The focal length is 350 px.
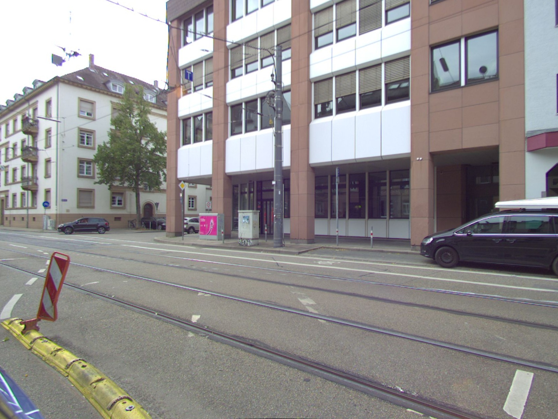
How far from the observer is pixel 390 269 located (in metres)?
10.3

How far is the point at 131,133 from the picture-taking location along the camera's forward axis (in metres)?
41.7

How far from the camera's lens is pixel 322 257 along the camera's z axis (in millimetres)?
13477

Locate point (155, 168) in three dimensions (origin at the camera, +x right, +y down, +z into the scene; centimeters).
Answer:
(-1267, -404, 3560)

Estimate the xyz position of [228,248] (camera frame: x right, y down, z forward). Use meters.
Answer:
(-2.44, 1.83, 16.85)

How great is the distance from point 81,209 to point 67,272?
3220 cm

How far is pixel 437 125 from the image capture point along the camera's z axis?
43.3 ft

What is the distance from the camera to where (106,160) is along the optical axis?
34.0 m

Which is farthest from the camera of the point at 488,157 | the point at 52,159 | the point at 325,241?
the point at 52,159

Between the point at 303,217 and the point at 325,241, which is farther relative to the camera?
the point at 325,241

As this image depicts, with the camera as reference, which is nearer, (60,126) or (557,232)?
(557,232)

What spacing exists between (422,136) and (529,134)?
341cm

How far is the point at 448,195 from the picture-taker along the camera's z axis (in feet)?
54.3

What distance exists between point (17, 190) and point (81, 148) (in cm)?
1408

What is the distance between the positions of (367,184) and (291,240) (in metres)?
5.20

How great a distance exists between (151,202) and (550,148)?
4094 cm

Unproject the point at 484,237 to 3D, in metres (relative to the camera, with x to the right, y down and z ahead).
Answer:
(5.88, 0.79, 9.93)

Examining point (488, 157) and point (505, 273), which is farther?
point (488, 157)

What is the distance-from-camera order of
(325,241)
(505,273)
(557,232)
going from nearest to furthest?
(557,232), (505,273), (325,241)

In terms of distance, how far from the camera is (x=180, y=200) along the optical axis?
23825 mm

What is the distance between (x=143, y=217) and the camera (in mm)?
43237

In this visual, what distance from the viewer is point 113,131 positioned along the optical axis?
39943 mm

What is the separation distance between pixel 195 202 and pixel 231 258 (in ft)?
127
